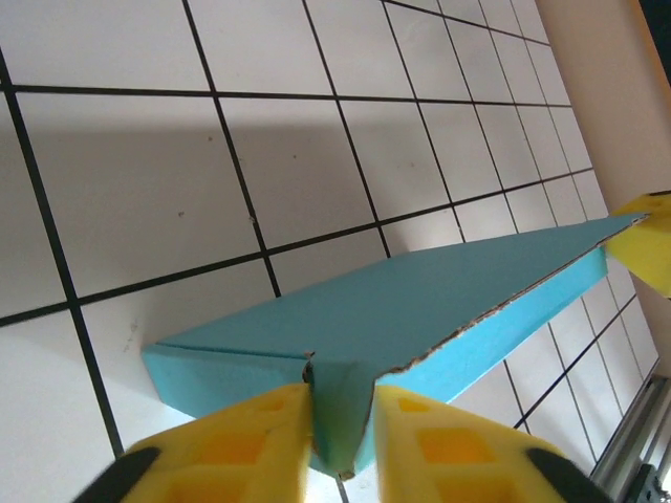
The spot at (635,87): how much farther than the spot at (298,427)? about 20.6 in
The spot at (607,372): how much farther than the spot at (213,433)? about 16.6 in
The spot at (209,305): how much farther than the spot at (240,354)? about 3.3 in
